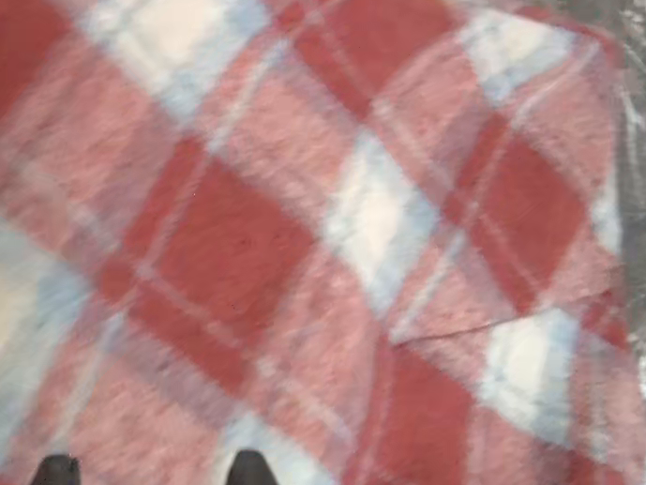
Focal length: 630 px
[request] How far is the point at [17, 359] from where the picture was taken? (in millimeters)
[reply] ~143 millimeters
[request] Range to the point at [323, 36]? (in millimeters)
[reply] ~208 millimeters
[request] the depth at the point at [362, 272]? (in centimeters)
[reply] ~21.3 centimeters
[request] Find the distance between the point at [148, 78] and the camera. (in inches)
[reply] ~6.5 inches
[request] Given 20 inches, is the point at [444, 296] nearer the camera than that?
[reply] Yes
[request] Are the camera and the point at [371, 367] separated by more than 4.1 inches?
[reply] Yes
